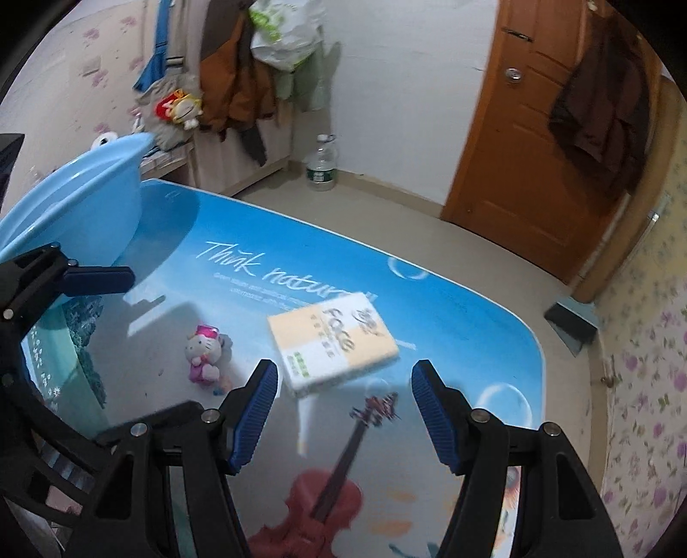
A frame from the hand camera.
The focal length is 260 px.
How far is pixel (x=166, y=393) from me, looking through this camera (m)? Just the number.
0.121
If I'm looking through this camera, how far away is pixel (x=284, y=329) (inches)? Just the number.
5.4
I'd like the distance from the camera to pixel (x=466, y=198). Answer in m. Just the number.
1.190
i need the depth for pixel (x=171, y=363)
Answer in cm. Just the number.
13.4
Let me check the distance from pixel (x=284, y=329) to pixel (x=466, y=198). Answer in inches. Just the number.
53.0
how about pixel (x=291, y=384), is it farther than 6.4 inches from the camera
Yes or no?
No
